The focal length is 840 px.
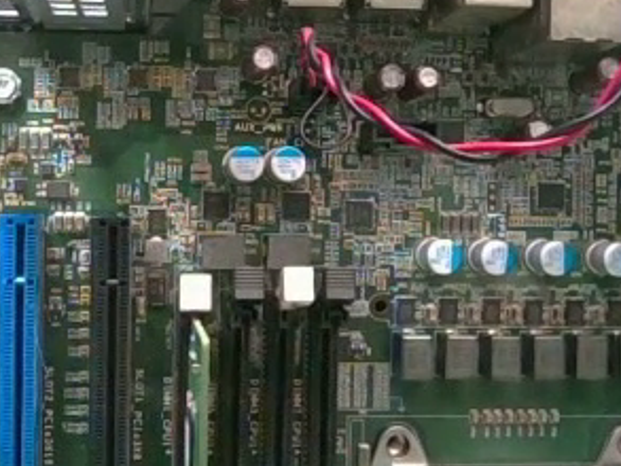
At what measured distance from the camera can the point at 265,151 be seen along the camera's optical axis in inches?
7.81

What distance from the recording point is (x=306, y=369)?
0.656 ft

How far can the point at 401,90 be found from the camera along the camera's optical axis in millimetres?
198

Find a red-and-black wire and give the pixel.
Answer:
[511, 145]

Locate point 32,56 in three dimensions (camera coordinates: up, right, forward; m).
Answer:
(0.042, -0.065, 0.187)

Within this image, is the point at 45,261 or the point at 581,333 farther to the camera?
the point at 581,333

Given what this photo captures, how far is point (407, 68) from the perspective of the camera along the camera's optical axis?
7.71 inches

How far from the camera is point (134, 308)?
193mm

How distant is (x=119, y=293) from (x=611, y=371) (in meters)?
0.119

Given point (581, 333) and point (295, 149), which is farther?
point (581, 333)

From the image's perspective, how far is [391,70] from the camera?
192 mm

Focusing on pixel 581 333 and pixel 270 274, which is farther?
pixel 581 333

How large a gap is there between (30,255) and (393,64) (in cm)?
9.2

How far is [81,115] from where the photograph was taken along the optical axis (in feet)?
0.622

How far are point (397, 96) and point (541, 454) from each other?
9.3 centimetres

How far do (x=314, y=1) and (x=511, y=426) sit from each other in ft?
0.367

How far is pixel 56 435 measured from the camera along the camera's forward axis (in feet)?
0.623

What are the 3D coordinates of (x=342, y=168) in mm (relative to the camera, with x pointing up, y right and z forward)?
(15, 7, 203)
